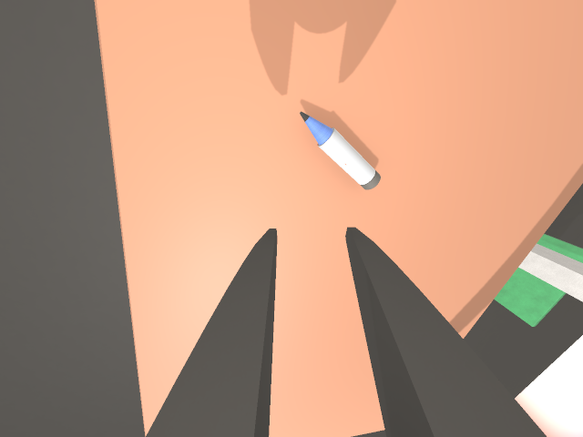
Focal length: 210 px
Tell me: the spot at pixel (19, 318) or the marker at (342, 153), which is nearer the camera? That would be the marker at (342, 153).
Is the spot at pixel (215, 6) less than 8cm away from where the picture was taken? Nope.
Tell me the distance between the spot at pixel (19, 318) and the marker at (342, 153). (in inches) Around 69.6in.
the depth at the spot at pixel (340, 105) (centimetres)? I'd say 17.2cm.
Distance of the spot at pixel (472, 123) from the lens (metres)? I'd say 0.204m.
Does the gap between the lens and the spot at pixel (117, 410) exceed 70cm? Yep.
